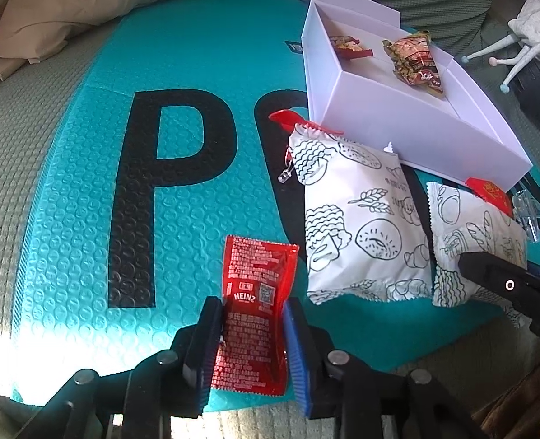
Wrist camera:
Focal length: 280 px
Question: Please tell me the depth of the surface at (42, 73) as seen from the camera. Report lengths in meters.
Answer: ~0.206 meters

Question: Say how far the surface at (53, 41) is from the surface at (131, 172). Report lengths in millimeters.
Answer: ~289 millimeters

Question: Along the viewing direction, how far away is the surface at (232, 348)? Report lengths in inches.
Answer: ~4.3 inches

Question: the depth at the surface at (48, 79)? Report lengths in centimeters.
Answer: ~20.0 centimeters

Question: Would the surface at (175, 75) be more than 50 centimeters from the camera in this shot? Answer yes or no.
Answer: no

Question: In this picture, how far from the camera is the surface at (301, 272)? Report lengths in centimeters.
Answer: ~14.2 centimeters

